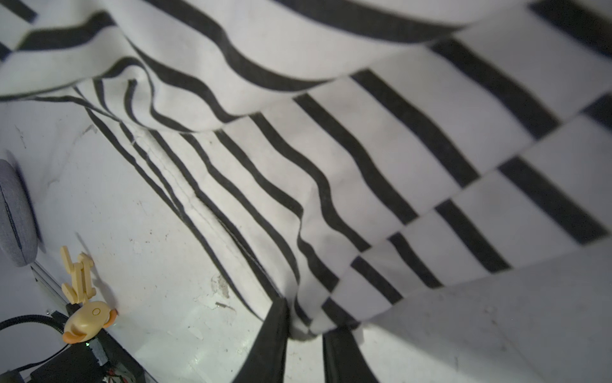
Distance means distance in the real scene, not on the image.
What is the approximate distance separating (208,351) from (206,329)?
0.023m

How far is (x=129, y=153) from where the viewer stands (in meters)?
0.151

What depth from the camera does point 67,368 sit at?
0.270 meters

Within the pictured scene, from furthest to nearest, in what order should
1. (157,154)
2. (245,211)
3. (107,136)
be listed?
(107,136), (157,154), (245,211)

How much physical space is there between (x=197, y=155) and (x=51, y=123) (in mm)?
211

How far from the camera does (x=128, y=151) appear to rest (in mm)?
150

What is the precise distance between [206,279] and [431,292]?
0.444 feet

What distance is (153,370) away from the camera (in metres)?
0.246

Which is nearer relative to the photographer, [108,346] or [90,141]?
[90,141]

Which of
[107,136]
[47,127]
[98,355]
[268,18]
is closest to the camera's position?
[268,18]

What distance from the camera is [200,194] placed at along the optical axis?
0.392ft

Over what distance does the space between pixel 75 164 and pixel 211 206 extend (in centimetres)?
18.9

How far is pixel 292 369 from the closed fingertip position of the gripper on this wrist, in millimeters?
63

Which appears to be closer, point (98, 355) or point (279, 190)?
point (279, 190)

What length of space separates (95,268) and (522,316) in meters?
0.368

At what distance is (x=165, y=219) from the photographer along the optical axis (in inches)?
6.01

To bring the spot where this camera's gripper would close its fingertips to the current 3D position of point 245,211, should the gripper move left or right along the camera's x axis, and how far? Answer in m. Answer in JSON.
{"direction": "left", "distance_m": 0.027}

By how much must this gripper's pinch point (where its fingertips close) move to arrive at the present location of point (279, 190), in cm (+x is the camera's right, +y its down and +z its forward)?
(-0.9, -4.8, 0.1)

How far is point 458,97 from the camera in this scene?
0.056 metres

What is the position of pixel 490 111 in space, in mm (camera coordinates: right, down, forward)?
(47, -17, 53)

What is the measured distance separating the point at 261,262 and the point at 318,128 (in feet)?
0.227

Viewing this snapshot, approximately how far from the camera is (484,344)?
0.250 ft

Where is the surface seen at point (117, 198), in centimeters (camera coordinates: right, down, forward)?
(-15.7, 1.1, 18.1)

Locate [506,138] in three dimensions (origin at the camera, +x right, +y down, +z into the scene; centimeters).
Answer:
(5.0, -1.1, 5.3)

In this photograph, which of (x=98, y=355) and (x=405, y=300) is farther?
(x=98, y=355)

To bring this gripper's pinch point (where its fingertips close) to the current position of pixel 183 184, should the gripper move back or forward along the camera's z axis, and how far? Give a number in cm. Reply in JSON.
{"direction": "forward", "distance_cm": 3.1}

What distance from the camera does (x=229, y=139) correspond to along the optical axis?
10.0 cm
